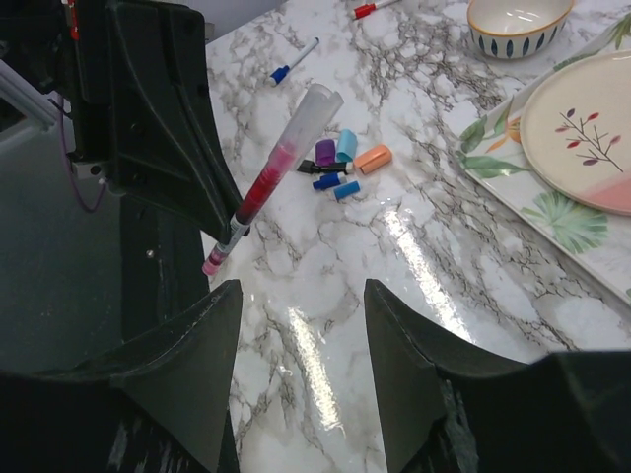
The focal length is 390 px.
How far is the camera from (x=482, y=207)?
1.309 ft

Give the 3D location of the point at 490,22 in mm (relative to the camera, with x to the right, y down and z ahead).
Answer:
(221, -278, 491)

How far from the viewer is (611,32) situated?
0.44m

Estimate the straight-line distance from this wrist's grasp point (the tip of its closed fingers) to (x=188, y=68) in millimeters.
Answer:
138

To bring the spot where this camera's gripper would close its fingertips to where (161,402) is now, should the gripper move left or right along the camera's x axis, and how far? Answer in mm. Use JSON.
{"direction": "left", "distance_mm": 24}

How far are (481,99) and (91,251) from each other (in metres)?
0.57

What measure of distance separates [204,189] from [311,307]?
0.24 meters

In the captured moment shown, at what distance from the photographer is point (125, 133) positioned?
207 millimetres

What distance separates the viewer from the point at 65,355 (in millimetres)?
483

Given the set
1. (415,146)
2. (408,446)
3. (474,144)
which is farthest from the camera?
(415,146)

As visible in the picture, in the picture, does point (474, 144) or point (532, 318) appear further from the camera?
point (474, 144)

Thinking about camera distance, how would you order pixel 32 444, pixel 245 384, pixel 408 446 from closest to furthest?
1. pixel 32 444
2. pixel 408 446
3. pixel 245 384

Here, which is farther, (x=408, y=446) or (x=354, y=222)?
(x=354, y=222)

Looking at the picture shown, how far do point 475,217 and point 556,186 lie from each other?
0.254 ft

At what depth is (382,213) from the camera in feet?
1.43

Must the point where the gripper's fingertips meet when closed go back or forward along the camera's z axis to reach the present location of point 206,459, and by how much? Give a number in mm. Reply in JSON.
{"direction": "back", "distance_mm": 48}

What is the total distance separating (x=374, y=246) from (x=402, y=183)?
85 mm

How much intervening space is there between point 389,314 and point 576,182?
0.35 metres

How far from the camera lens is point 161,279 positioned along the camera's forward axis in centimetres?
49.1

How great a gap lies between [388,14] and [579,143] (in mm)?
369

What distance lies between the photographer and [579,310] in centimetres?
32.6

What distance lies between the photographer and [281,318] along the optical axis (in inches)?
16.25

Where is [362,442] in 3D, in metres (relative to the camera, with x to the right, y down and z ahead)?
(0.038, 0.176, 0.331)

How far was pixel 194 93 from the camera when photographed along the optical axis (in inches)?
8.16

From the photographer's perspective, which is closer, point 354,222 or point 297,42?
point 354,222

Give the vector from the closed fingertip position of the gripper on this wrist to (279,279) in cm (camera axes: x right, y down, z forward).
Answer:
(-3.7, 2.6, 28.8)

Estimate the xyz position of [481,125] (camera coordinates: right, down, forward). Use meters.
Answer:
(0.183, -0.126, 0.431)
